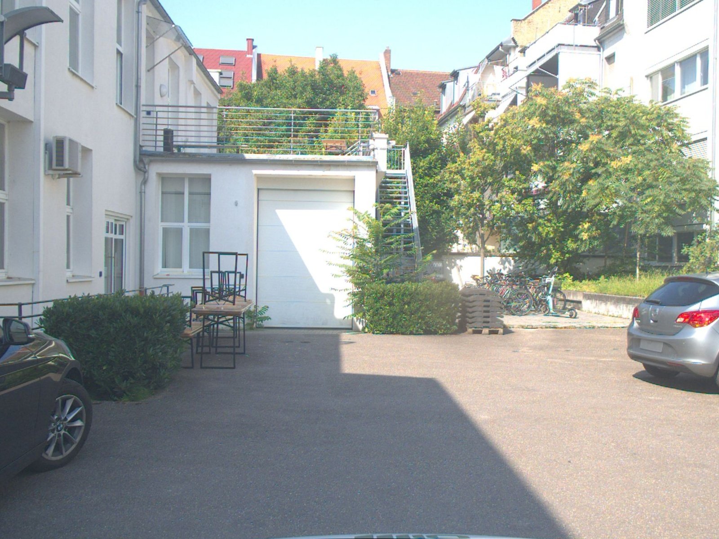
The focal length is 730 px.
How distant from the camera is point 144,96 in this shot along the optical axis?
17.9m

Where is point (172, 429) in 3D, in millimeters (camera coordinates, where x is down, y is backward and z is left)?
(1351, -6473, 1654)

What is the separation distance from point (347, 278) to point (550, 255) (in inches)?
396

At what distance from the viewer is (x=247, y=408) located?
24.2ft

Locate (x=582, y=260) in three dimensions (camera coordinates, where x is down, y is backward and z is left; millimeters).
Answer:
(-298, -25977, -8013)

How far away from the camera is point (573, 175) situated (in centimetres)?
2376

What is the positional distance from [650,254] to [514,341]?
56.4ft

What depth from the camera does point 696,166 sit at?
73.0 ft

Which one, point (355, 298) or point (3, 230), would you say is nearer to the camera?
point (3, 230)

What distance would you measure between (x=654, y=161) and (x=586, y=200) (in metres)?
2.58

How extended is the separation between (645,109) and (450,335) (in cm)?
1321

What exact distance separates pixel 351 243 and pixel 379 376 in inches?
358

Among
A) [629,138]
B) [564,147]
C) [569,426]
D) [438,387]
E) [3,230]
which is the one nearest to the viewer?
[569,426]

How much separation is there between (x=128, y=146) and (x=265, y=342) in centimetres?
622

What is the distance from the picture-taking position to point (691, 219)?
26.0 m

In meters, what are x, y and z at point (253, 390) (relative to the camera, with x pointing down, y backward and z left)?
(1.33, -8.40, 1.22)

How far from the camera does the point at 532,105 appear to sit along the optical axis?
80.1 feet

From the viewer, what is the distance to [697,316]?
8791 millimetres

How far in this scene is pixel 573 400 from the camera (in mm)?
8224

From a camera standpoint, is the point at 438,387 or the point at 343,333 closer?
the point at 438,387

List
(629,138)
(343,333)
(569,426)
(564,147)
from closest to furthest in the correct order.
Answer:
1. (569,426)
2. (343,333)
3. (629,138)
4. (564,147)

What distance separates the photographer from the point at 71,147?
12.2 metres

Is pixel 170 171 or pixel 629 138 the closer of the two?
pixel 170 171
